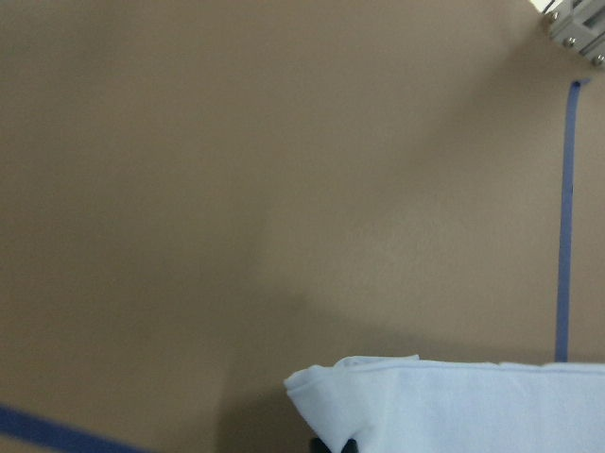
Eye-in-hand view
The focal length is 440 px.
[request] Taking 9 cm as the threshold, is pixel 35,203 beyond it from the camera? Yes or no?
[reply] yes
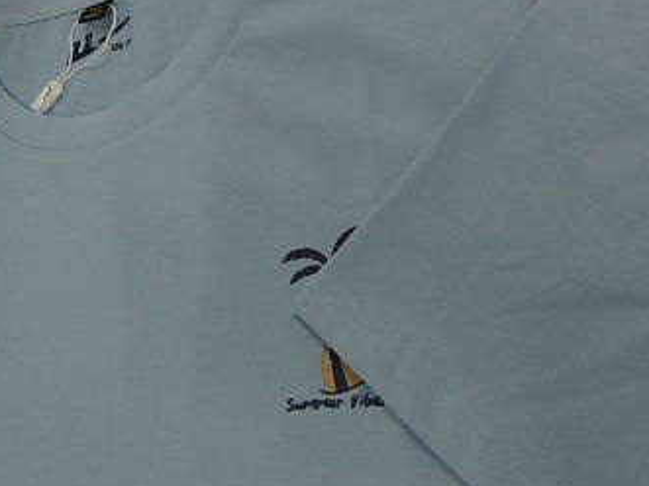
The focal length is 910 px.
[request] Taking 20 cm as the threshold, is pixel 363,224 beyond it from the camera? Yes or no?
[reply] yes
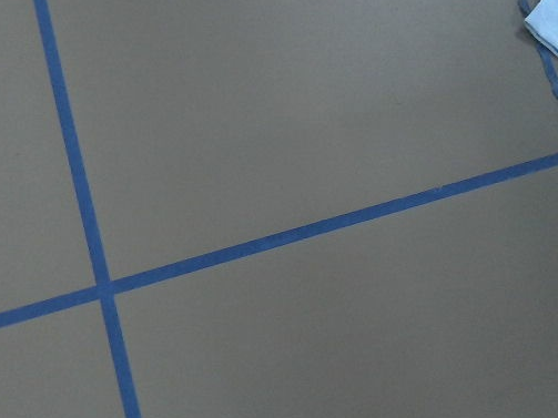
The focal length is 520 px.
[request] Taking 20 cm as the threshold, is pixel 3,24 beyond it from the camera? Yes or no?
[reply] yes
